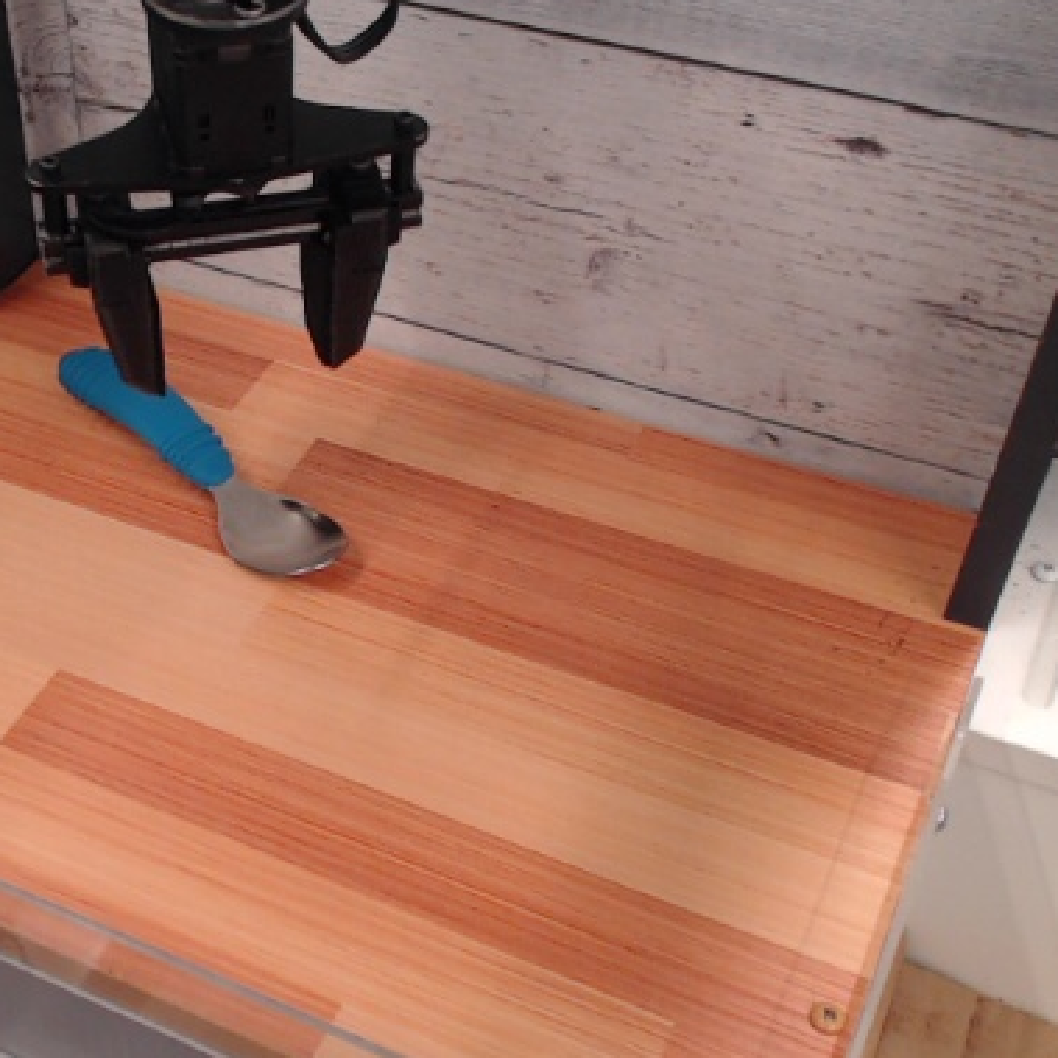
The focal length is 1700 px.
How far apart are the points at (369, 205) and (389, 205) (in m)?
0.010
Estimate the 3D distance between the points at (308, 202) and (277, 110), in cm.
3.8
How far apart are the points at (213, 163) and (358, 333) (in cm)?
7.0
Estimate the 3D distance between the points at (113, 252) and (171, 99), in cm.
4.1
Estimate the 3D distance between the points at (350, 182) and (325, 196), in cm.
1.0
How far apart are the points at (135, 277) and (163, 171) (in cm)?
2.8
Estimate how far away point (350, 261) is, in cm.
44.6
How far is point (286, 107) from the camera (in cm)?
41.2
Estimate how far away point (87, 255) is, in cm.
43.4
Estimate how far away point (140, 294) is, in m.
0.440
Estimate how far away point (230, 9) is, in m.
0.388
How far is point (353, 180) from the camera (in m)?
0.440
